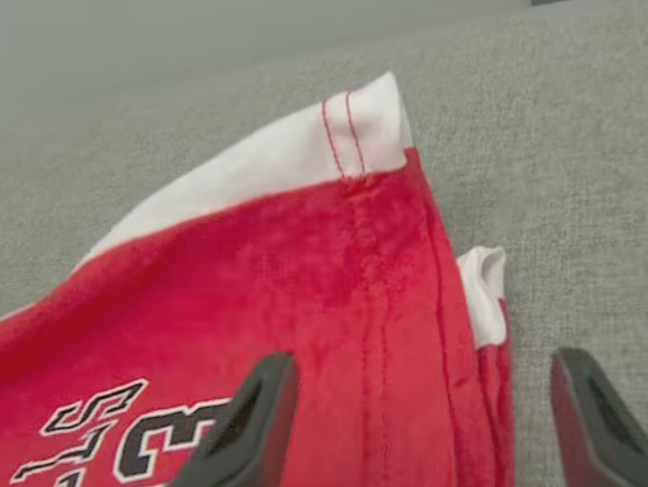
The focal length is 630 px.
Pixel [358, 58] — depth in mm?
270

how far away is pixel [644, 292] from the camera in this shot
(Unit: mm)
133

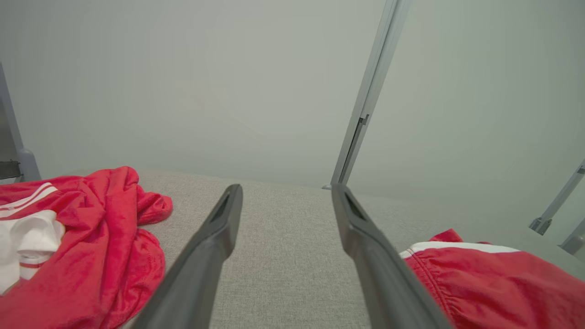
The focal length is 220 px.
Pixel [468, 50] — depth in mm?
649

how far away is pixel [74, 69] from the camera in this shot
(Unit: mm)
533

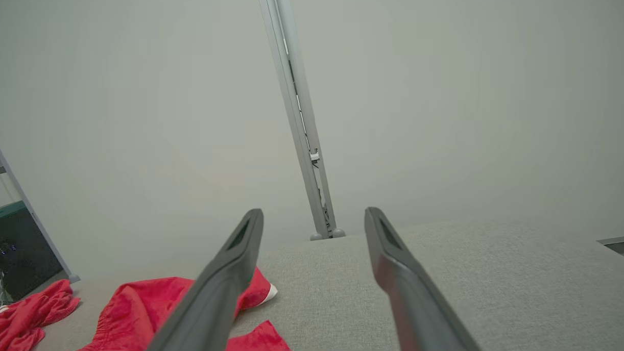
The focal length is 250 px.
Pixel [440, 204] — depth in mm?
723

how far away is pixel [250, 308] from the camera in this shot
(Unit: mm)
318

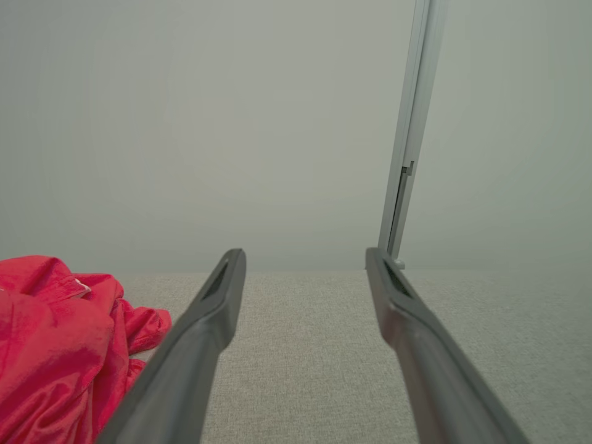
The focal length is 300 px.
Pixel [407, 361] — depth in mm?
69

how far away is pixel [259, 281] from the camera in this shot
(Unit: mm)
430

